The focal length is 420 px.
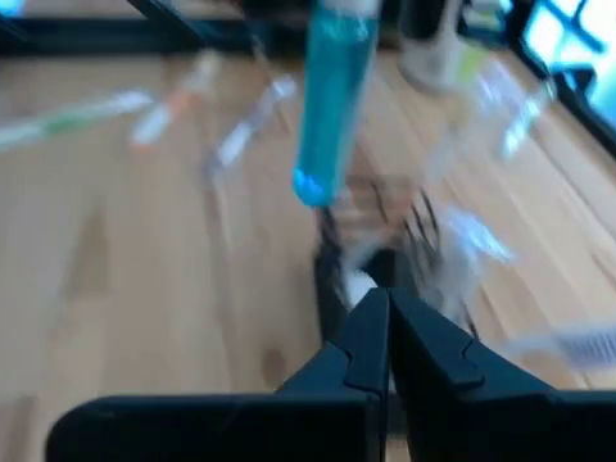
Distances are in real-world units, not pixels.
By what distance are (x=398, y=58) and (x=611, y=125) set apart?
12.22 inches

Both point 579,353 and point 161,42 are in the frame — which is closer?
point 579,353

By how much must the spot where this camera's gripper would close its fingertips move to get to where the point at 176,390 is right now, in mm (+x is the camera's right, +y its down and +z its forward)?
(-114, 93, 193)

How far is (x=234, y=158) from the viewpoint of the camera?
45.0 centimetres

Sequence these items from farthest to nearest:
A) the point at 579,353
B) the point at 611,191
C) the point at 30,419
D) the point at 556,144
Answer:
the point at 556,144, the point at 611,191, the point at 30,419, the point at 579,353

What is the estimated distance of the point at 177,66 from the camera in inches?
21.60

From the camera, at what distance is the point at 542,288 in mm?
368

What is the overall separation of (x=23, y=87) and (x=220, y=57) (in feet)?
0.736

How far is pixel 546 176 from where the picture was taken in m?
0.465

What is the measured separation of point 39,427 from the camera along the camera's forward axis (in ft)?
0.928

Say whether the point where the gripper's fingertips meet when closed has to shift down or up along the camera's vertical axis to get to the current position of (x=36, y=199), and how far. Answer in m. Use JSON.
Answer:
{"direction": "up", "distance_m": 0.047}

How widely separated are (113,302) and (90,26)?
406mm

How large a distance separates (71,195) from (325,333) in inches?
10.57

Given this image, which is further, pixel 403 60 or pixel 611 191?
pixel 403 60

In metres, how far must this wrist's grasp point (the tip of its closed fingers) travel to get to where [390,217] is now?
0.199

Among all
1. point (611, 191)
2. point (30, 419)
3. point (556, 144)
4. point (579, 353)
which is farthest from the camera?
point (556, 144)

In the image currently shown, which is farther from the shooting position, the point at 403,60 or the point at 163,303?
the point at 403,60

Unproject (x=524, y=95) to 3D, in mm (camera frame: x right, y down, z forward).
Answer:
(317, -199, 573)

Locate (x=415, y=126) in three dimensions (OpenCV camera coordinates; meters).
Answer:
(0.135, -0.131, 0.507)

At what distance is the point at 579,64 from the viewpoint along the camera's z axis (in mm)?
574

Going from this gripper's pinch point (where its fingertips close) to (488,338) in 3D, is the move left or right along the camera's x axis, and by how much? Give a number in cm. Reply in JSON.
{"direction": "right", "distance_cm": 12.9}

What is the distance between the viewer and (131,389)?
300mm

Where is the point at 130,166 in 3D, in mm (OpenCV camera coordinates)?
(-175, -65, 433)

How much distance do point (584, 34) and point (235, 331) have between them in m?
3.472

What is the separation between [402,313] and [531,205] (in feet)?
1.376

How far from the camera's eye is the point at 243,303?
1.130ft

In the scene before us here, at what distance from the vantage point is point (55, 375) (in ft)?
0.996
